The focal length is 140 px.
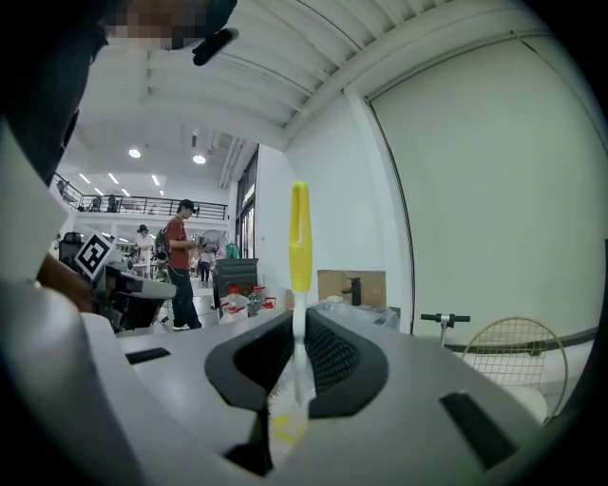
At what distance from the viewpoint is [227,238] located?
6.010m

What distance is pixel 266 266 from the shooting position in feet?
7.263

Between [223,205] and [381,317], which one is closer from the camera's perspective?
[381,317]

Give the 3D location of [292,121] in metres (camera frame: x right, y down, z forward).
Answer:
(-0.152, -1.558, 1.574)

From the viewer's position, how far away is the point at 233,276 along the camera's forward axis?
1552 mm

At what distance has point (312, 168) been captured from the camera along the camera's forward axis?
55.72 inches

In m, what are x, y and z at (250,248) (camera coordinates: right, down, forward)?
(-1.529, 0.230, 3.971)

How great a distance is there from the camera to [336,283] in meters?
1.059

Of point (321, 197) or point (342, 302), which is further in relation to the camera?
point (321, 197)

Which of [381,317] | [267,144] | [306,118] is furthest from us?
[267,144]

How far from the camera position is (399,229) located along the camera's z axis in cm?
76.3

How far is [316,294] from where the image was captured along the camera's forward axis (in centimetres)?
125.4

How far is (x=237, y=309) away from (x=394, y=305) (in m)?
1.176

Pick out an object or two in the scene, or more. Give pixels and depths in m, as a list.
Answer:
- brush (298, 237): 0.110 m

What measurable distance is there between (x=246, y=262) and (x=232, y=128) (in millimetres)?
1695

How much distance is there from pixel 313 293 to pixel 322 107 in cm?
198.5

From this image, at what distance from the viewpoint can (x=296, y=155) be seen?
166.0 centimetres

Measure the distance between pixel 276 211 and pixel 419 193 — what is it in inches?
66.07
